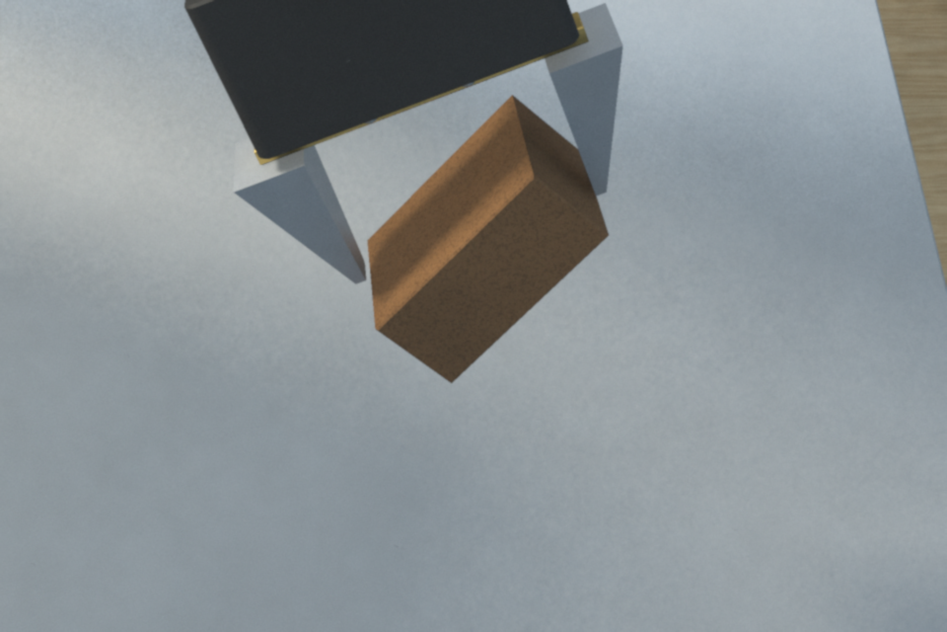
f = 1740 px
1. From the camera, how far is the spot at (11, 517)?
about 729 millimetres
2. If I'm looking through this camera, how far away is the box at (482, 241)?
about 576 millimetres
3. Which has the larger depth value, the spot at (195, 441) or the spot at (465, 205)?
the spot at (195, 441)
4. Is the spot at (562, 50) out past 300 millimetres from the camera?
yes
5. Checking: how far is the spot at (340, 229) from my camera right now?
about 595 millimetres
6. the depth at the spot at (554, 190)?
about 571 millimetres
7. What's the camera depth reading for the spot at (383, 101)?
about 560 millimetres
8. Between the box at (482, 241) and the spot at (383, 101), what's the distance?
about 57 millimetres
